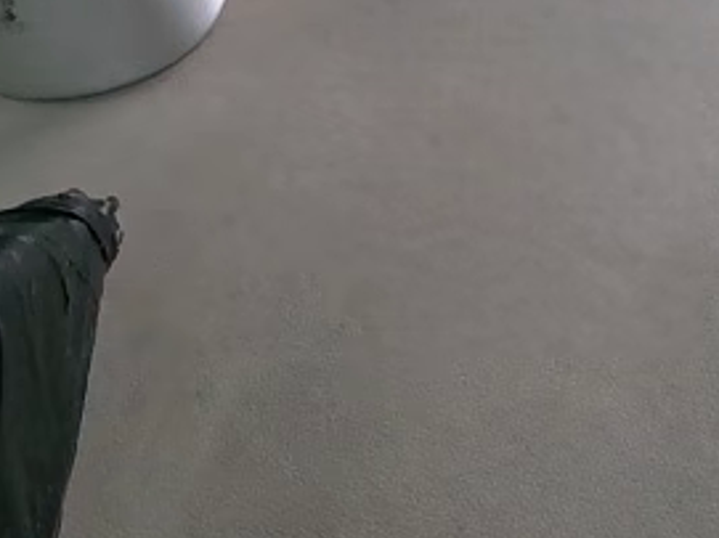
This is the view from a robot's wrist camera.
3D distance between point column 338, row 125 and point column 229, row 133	0.7 in.
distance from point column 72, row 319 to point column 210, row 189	2.6 in.
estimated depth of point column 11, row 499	3.0 in.
